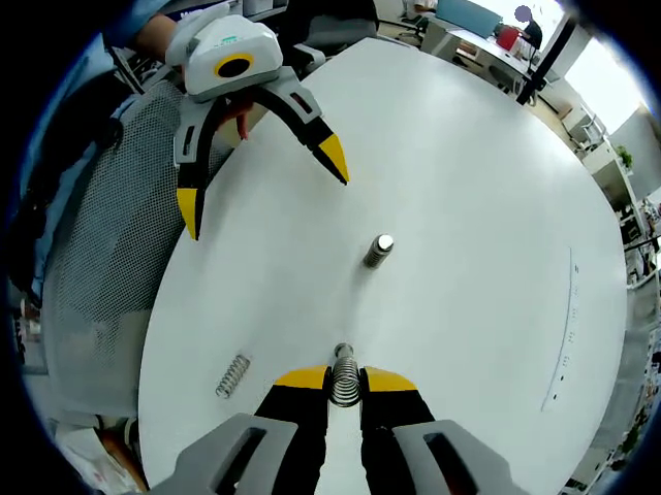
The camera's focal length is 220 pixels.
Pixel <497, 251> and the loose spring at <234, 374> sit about 330 mm from each other.
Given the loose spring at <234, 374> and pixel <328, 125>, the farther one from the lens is pixel <328, 125>.
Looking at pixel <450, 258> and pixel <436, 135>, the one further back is pixel <436, 135>.
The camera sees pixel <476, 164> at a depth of 259 mm.
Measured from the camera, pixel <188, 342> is 188 mm away.
